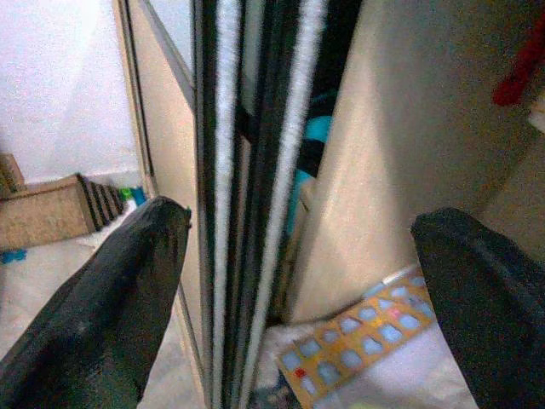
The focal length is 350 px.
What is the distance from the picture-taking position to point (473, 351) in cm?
7.6

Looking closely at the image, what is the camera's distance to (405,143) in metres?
0.427

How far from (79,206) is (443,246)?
119.4cm

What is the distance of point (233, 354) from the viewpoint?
0.503 m

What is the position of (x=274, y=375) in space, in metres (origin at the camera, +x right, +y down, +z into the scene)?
(0.006, 0.282, 0.566)

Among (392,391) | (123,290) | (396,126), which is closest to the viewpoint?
(123,290)

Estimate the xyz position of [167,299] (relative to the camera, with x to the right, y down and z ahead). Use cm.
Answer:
(-2.6, 2.5, 8.8)

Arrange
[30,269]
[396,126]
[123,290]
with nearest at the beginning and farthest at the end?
[123,290] → [396,126] → [30,269]

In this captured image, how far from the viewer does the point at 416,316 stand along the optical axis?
1.935 ft

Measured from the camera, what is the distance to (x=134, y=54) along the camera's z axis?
974 millimetres

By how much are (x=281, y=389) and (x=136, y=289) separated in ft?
1.950

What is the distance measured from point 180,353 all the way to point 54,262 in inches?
19.27

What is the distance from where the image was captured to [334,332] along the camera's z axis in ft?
1.891

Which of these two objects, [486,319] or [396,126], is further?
[396,126]

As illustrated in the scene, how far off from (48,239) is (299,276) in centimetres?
91.1

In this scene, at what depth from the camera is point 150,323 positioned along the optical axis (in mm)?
76

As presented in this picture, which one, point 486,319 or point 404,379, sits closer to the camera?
point 486,319

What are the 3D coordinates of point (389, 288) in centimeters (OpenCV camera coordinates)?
(21.9, 15.9, 64.1)

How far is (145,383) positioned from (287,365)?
51.3 cm

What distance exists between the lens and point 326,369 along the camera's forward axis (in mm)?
532

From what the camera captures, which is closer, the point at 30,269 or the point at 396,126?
the point at 396,126

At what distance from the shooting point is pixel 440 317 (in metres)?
0.089
